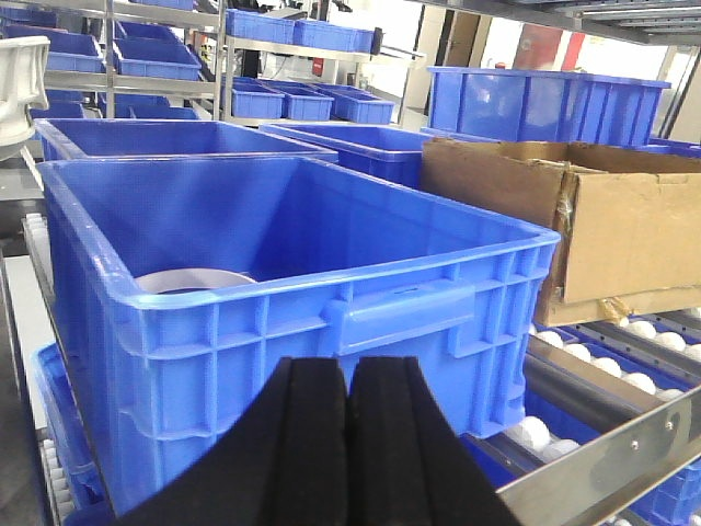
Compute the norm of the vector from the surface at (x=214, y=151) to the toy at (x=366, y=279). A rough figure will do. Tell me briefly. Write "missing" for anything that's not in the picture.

missing

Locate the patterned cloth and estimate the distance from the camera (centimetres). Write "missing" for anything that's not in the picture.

missing

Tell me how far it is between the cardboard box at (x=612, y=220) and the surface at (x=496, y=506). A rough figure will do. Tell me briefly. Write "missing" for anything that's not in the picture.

The 3D distance between the cardboard box at (x=612, y=220) and the surface at (x=496, y=506) comes to 64 centimetres.

